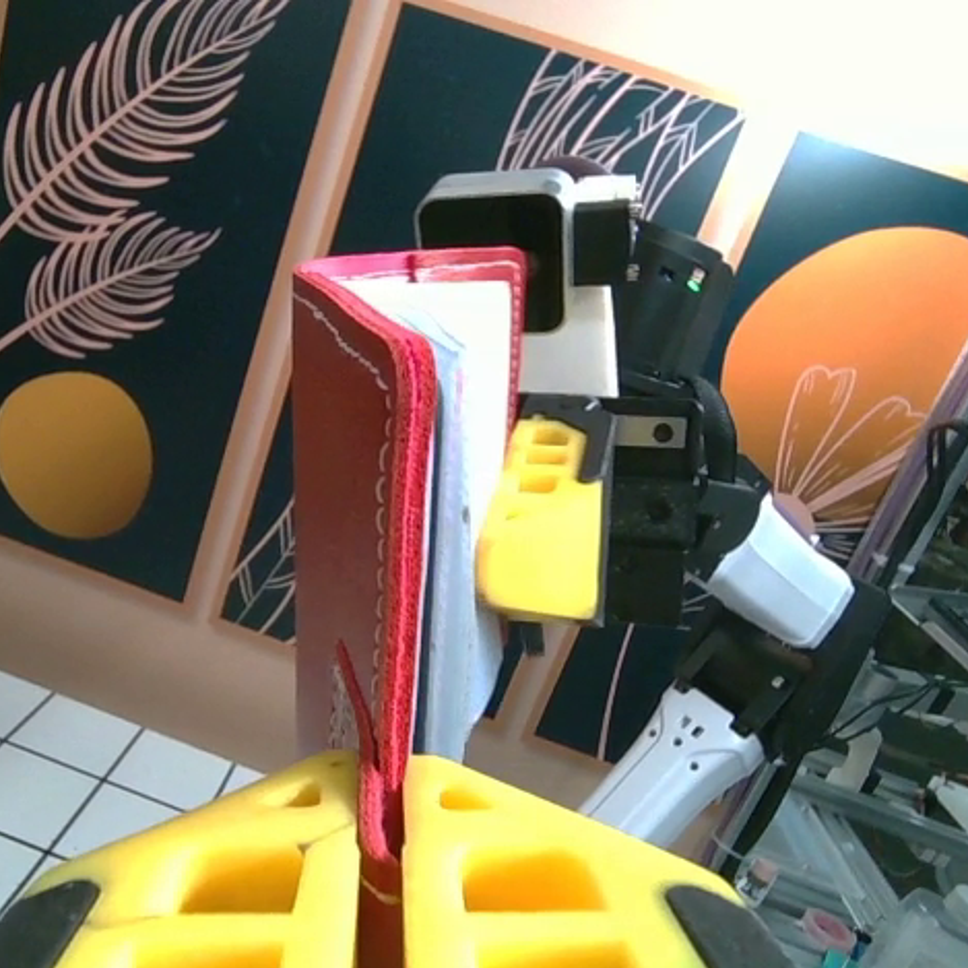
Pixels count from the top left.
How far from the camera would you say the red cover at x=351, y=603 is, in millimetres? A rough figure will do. 103
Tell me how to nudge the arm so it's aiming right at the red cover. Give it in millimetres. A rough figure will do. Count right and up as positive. (-3, +15)
